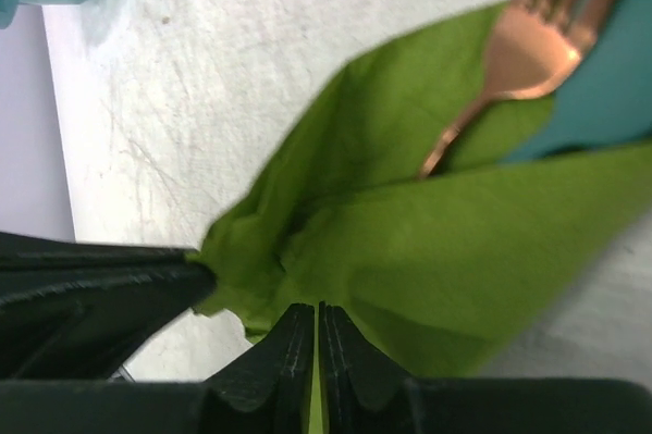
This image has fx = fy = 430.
If the hand sits mid-frame, which side of it, left or right, has more room to spare because of the fork at x=540, y=40?
Answer:
left
Moving the green napkin at x=445, y=263 away from the photo's centre by pushing: which side is the pusher on, right or left?
Answer:
left
